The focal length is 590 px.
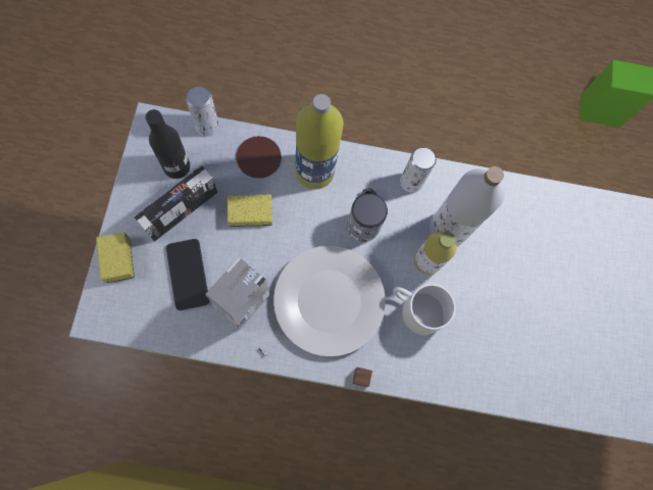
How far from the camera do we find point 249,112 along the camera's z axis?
2174mm

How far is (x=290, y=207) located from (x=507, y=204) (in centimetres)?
48.8

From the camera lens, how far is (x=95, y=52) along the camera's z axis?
2.204m

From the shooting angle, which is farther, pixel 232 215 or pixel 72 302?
pixel 72 302

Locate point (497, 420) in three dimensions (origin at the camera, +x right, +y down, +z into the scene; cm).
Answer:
(55.5, 56.8, 193.1)

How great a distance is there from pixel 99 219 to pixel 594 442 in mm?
1802

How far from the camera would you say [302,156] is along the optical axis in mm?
1180

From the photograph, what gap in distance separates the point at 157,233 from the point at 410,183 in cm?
54.7

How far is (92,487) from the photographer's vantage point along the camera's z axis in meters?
1.313

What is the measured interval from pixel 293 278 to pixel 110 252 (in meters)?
0.378

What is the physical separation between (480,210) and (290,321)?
0.442m

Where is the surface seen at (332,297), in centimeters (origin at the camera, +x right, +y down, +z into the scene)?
(1.2, 11.1, 125.4)

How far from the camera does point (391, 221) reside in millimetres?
1312

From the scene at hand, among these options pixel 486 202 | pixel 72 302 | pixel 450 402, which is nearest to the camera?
pixel 486 202

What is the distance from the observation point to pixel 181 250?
125.8 cm

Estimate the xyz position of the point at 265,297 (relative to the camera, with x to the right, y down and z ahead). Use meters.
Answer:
(-0.125, 0.108, 1.226)

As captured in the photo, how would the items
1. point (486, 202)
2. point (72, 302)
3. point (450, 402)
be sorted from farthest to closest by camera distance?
point (72, 302), point (450, 402), point (486, 202)

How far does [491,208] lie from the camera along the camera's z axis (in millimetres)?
1074

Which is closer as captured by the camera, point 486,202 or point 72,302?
point 486,202

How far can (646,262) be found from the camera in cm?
132.0

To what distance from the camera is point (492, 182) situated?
3.324 feet

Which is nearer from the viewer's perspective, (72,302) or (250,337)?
(250,337)

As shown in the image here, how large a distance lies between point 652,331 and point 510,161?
1028mm
